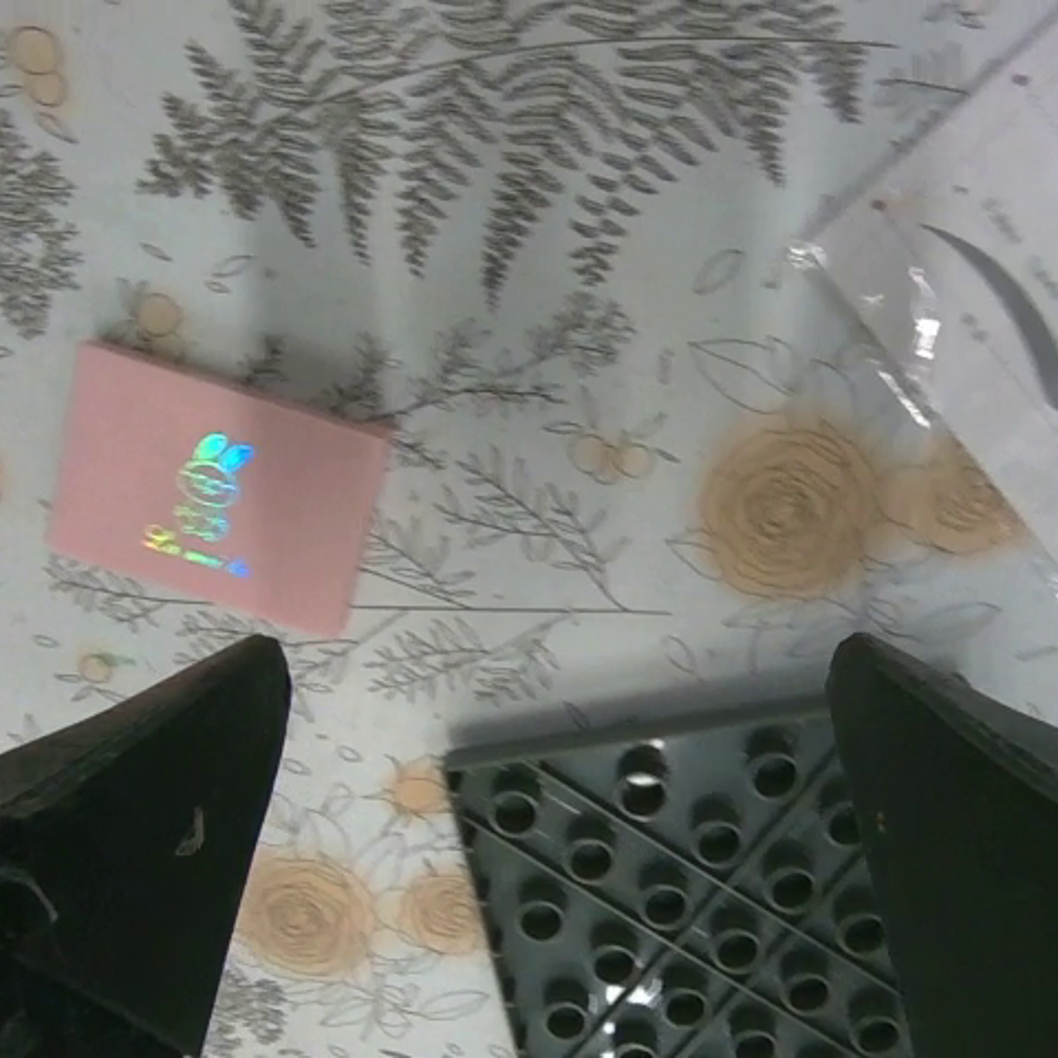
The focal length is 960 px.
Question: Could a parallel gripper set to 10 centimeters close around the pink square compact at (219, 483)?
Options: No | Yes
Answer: Yes

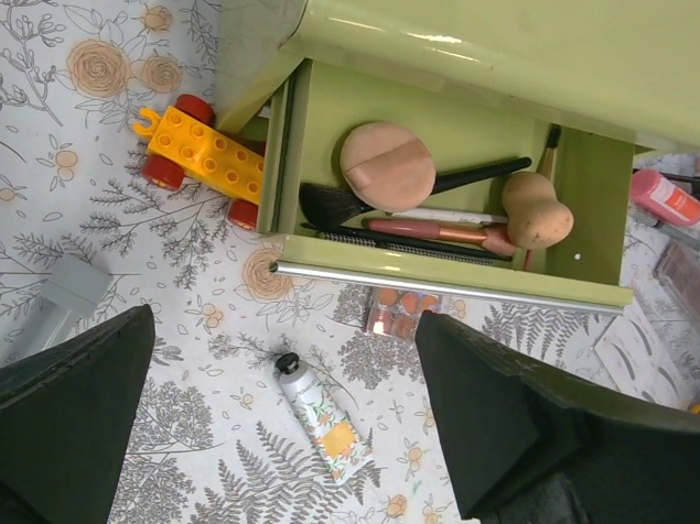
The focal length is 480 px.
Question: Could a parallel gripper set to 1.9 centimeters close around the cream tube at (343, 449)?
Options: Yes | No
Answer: No

